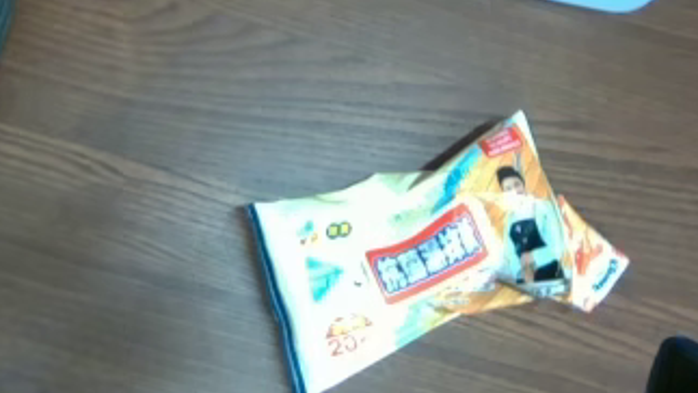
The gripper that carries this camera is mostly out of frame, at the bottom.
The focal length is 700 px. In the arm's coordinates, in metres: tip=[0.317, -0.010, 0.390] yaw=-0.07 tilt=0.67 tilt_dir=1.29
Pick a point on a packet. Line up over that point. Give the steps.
Packet: at (413, 249)
Spot straight below the gripper: (163, 290)
Error right in the picture ≈ 0.164 m
Error up in the picture ≈ 0.029 m
Picture right, in the arm's axes = (cos(yaw), sin(yaw)) = (cos(-0.07), sin(-0.07)) = (0.998, -0.070)
Picture up, in the arm's axes = (-sin(yaw), cos(yaw)) = (0.070, 0.998)
Move = error right * picture right + error up * picture up = 0.164 * (0.998, -0.070) + 0.029 * (0.070, 0.998) = (0.166, 0.017) m
New position = tip + move = (0.317, -0.010) + (0.166, 0.017) = (0.483, 0.007) m
Length of the move = sqrt(0.166^2 + 0.017^2) = 0.167 m
Lined up to begin with (within 0.02 m)? 0.167 >= 0.02, so no
